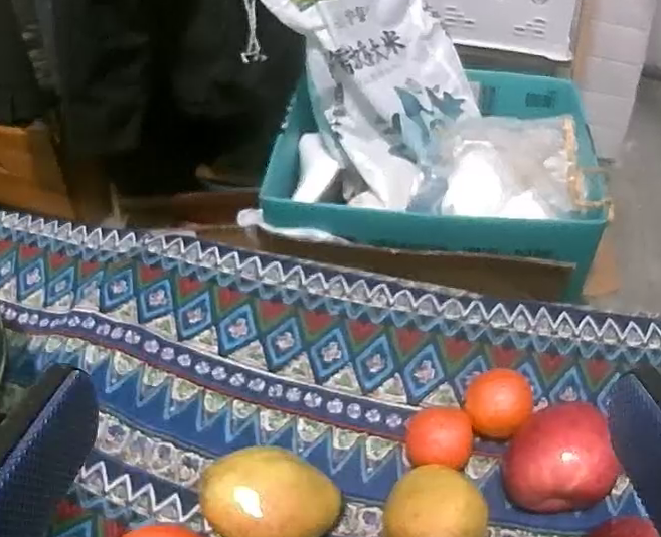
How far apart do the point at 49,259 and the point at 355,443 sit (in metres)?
0.322

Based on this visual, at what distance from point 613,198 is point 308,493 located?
1.023 meters

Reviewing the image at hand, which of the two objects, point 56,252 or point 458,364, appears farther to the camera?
point 56,252

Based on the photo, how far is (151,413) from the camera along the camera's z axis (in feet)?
1.378

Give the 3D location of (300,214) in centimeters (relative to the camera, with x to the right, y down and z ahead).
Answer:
(-3.0, -5.3, 61.1)

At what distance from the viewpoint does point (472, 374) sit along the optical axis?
1.451ft

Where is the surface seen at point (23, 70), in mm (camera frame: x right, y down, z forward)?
(-422, -258, 742)

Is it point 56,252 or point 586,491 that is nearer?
point 586,491

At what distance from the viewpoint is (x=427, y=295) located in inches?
18.68

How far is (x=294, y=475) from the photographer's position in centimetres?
34.2

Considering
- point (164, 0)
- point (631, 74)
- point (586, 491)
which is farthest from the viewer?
point (631, 74)

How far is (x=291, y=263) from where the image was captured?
0.503 m

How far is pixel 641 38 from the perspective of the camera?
100.4 cm

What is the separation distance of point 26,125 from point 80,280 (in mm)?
590

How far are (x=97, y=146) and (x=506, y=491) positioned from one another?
24.36 inches

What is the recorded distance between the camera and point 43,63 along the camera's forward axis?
72.3cm

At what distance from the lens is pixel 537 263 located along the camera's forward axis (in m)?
0.606

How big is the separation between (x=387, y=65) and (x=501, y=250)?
0.791ft

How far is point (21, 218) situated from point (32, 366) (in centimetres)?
18.6

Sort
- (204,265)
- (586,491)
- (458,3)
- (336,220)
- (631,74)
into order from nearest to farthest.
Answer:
(586,491) → (204,265) → (336,220) → (458,3) → (631,74)

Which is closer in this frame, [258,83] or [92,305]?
[92,305]

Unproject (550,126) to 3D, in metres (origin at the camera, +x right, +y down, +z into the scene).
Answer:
(0.204, -0.129, 0.539)

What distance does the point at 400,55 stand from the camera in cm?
67.5
